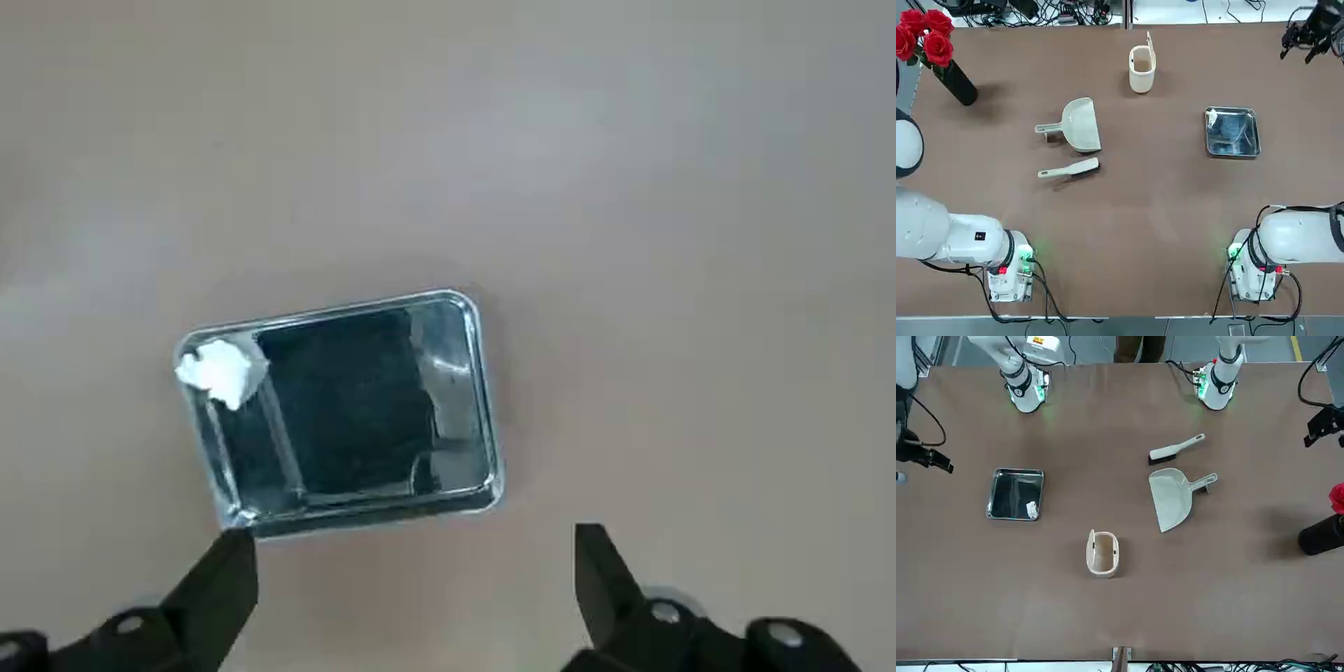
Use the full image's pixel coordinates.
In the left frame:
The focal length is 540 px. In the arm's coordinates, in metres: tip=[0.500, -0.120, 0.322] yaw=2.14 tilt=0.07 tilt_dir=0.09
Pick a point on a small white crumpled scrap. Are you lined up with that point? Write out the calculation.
Small white crumpled scrap: pixel (221, 371)
Spot straight below the gripper: (453, 336)
Offset right in the image ≈ -0.204 m
Offset up in the image ≈ -0.031 m
Image right, in the arm's axes = (cos(yaw), sin(yaw)) = (cos(2.14), sin(2.14)) = (-0.539, 0.842)
Image up, in the arm's axes = (-sin(yaw), cos(yaw)) = (-0.842, -0.539)
Move = offset right × image right + offset up × image up = -0.204 × (-0.539, 0.842) + (-0.031) × (-0.842, -0.539) = (0.136, -0.155) m
Target = tip + move = (0.500, -0.120) + (0.136, -0.155) = (0.636, -0.275) m
Distance to move = √(0.136² + (-0.155)²) = 0.206 m
Lined up (within 0.02 m)? 0.206 ≥ 0.02, so no
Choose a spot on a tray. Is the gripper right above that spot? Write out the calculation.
Tray: pixel (342, 413)
Spot straight below the gripper: (453, 336)
Offset right in the image ≈ -0.099 m
Offset up in the image ≈ -0.070 m
Image right, in the arm's axes = (cos(yaw), sin(yaw)) = (cos(2.14), sin(2.14)) = (-0.539, 0.842)
Image up, in the arm's axes = (-sin(yaw), cos(yaw)) = (-0.842, -0.539)
Move = offset right × image right + offset up × image up = -0.099 × (-0.539, 0.842) + (-0.070) × (-0.842, -0.539) = (0.112, -0.046) m
Target = tip + move = (0.500, -0.120) + (0.112, -0.046) = (0.612, -0.166) m
Distance to move = √(0.112² + (-0.046)²) = 0.121 m
Lined up (within 0.02 m)? 0.121 ≥ 0.02, so no
